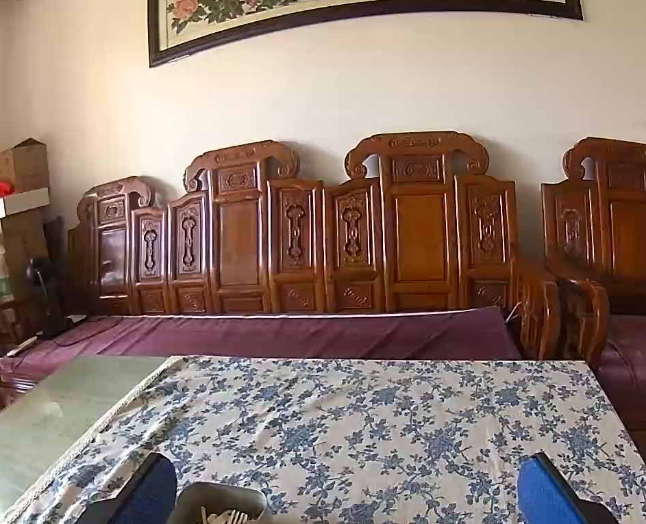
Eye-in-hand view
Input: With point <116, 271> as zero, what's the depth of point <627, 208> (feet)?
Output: Something like -2.1 feet.
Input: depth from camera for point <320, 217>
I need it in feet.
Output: Looks like 5.2 feet.
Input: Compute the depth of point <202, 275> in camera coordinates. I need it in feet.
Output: Maybe 5.7 feet.
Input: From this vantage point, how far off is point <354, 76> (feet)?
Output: 5.0 feet.
